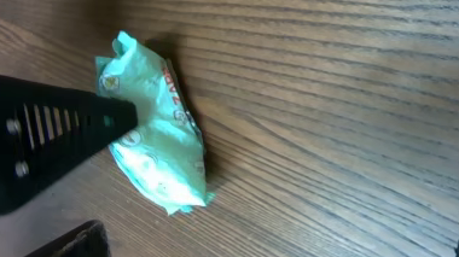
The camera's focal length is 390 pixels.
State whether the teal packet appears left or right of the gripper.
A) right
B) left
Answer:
B)
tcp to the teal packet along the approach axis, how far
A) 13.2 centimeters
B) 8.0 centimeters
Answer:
A)
